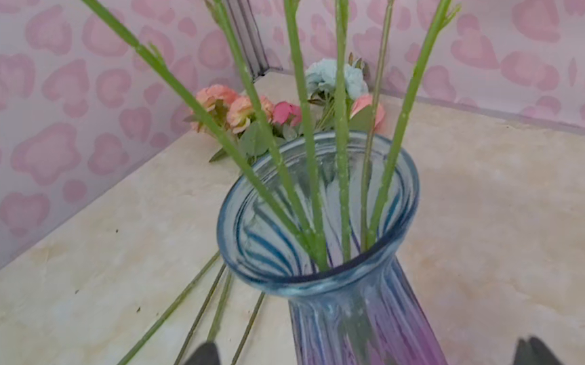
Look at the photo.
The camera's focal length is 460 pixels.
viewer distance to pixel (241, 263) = 0.216 m.
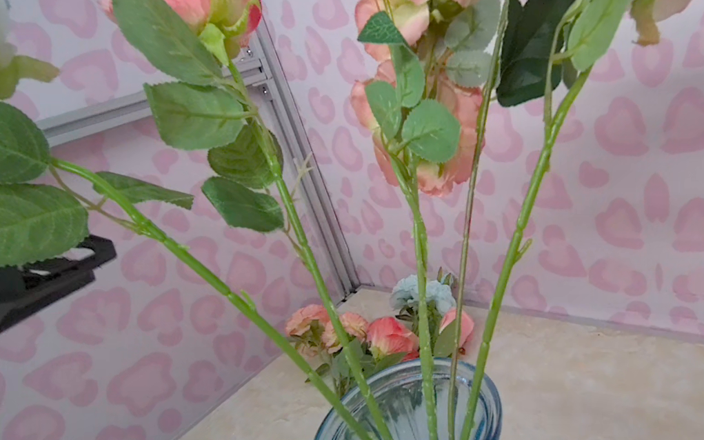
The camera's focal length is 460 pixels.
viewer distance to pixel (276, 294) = 0.888 m.
